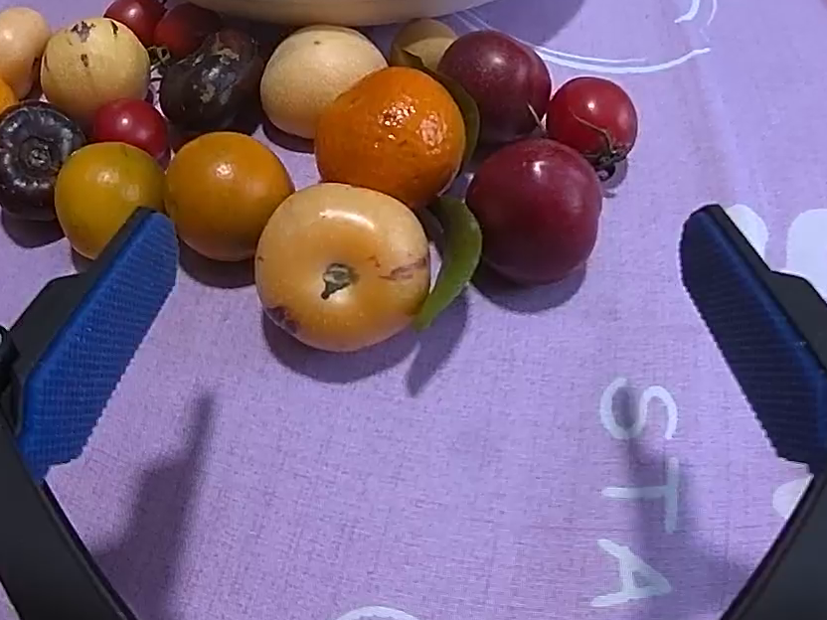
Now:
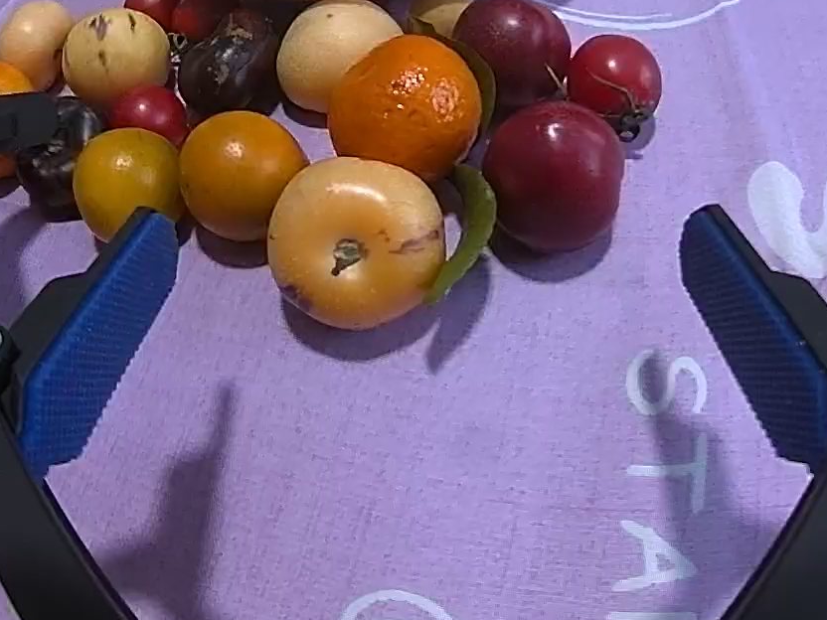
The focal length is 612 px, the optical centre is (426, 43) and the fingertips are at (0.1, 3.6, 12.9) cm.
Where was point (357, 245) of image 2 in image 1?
[347, 270]
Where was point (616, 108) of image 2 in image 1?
[595, 148]
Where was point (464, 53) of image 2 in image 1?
[451, 87]
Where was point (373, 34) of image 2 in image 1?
[360, 63]
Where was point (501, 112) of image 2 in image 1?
[484, 147]
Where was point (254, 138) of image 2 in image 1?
[246, 160]
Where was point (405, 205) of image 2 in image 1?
[394, 232]
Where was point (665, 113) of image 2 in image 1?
[639, 155]
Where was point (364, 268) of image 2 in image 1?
[353, 292]
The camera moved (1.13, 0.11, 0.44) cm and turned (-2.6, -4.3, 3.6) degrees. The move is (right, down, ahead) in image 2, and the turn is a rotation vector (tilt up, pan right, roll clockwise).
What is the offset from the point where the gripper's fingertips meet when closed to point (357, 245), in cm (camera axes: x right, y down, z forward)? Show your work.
In image 1: (347, 270)
Lens distortion: small
Corrected for the turn = (347, 270) rotated by (2.6, 4.3, -3.6) degrees = (407, 241)
Disparity in x = 407 − 357 = 50 px
Pixels from centre = 407 − 426 = -19 px
Depth = (focal length × move right − pixels from centre × move ahead) / disparity = (612 × 1.13 − (-19) × 0.44) / 50 = (691.56 − (-8.36)) / 50 = 699.92 / 50 = 14.0 cm
Right of the camera ≈ -1.6 cm
Down from the camera ≈ 4.8 cm
From the fingertips = (right, down, depth) − fingertips = (-1.6, 4.8, 14.0) − (0.1, 3.6, 12.9) = (-1.7, 1.2, 1.1) cm
Would the fingertips close on that exact spot? maybe
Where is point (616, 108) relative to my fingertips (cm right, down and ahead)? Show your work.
In image 1: (595, 148)
Lens distortion: small
Corrected for the turn = (595, 148) rotated by (2.6, 4.3, -3.6) degrees = (650, 109)
Disparity in x = 650 − 616 = 34 px
Pixels from centre = 650 − 426 = 224 px
Depth = (focal length × move right − pixels from centre × move ahead) / disparity = (612 × 1.13 − 224 × 0.44) / 34 = (691.56 − 98.56) / 34 = 593 / 34 = 17.4 cm
Right of the camera ≈ 5.6 cm
Down from the camera ≈ 1.9 cm
From the fingertips = (right, down, depth) − fingertips = (5.6, 1.9, 17.4) − (0.1, 3.6, 12.9) = (5.5, -1.7, 4.5) cm
Would the fingertips close on that exact spot? no
